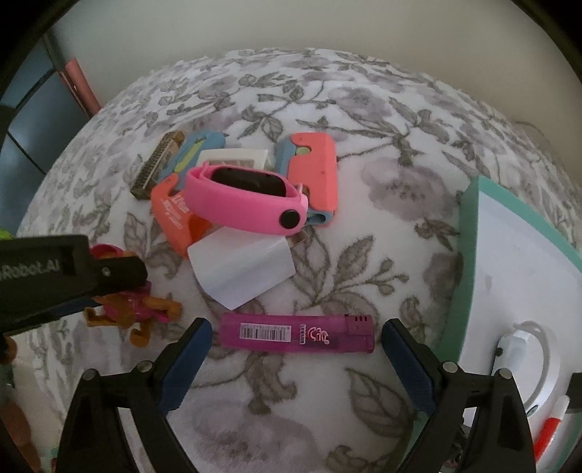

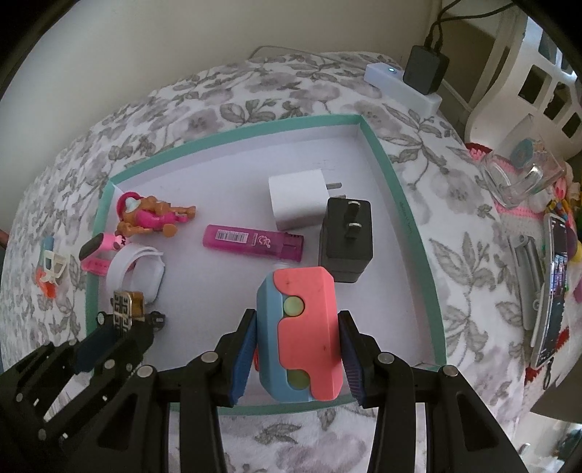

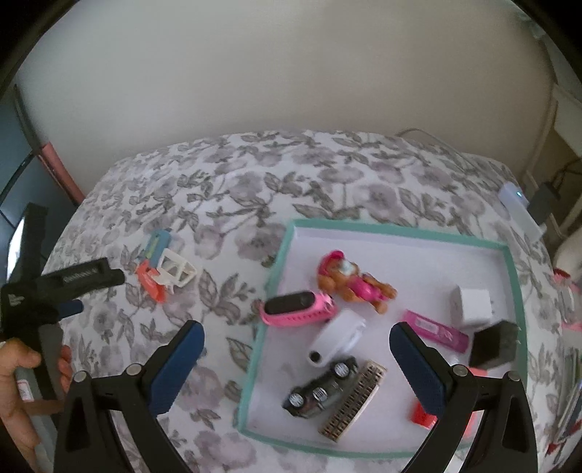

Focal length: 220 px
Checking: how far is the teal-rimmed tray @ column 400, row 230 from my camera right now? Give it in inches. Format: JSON {"result_in": 9}
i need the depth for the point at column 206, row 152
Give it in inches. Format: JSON {"result_in": 18}
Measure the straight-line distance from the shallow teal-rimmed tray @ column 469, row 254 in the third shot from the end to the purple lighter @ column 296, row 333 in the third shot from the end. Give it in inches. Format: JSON {"result_in": 4}
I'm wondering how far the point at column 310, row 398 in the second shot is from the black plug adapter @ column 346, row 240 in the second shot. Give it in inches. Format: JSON {"result_in": 3}
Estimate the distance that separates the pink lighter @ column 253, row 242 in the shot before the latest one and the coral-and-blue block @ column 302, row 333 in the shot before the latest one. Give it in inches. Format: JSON {"result_in": 3}
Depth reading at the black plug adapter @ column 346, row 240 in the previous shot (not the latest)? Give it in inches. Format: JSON {"result_in": 5}
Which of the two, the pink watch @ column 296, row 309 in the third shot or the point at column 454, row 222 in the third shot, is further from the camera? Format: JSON {"result": "point at column 454, row 222 in the third shot"}
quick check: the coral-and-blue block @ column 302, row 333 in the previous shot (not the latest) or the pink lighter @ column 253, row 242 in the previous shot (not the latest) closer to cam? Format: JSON {"result": "coral-and-blue block"}
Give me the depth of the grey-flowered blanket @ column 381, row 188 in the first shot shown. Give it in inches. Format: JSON {"result_in": 6}
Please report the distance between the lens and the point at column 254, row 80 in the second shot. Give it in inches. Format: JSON {"result_in": 10}
